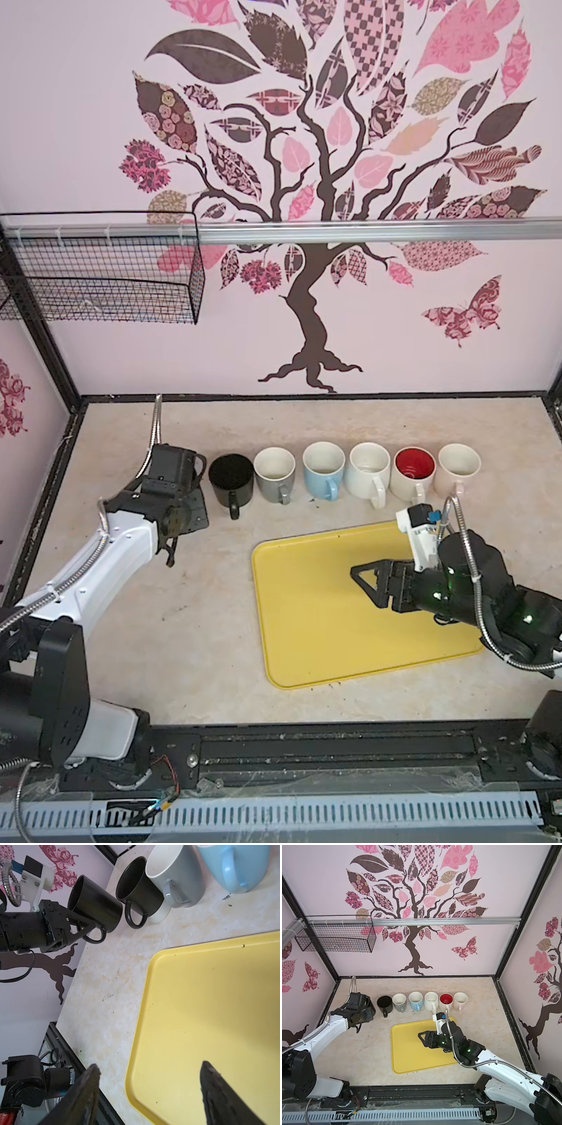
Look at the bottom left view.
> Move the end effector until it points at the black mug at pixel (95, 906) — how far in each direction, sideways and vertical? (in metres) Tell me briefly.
Go 0.114 metres to the left and 0.071 metres up.
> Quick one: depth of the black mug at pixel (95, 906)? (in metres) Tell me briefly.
Around 0.323 metres.
